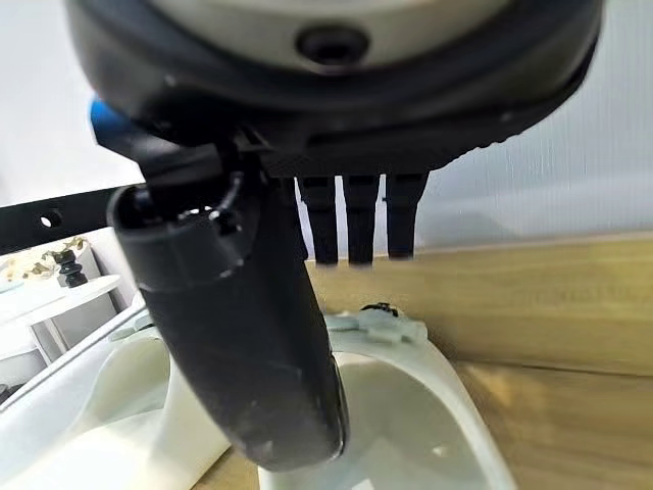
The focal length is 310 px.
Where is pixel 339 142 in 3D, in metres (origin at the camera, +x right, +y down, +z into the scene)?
(0.003, -0.023, 0.062)

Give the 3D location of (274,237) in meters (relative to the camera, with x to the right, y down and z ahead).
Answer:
(-0.009, -0.003, 0.059)

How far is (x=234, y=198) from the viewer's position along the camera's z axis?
5.1 cm

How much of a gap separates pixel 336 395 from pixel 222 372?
3.4 centimetres

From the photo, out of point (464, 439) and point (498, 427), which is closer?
point (464, 439)

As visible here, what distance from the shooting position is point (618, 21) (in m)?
0.14

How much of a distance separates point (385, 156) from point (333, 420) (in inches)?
2.63

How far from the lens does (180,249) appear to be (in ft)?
0.16

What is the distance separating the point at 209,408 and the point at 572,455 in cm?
17.5

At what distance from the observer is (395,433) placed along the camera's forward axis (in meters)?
0.14

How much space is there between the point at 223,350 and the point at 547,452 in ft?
0.57

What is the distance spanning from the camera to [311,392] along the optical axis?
7.2 centimetres

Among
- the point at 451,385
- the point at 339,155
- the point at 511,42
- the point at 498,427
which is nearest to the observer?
the point at 511,42

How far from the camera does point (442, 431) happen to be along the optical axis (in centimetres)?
13.2

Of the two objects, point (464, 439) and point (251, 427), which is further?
point (464, 439)

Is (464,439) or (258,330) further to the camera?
(464,439)

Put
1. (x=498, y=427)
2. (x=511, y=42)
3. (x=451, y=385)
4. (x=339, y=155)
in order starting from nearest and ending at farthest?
1. (x=511, y=42)
2. (x=339, y=155)
3. (x=451, y=385)
4. (x=498, y=427)

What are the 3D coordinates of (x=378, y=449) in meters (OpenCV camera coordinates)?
(0.023, 0.084, 0.133)

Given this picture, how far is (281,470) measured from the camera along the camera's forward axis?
8.4 cm

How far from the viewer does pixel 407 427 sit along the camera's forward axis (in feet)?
0.45

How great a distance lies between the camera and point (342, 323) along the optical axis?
0.13m

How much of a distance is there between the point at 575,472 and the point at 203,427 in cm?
17.4

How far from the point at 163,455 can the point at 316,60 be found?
17.5cm
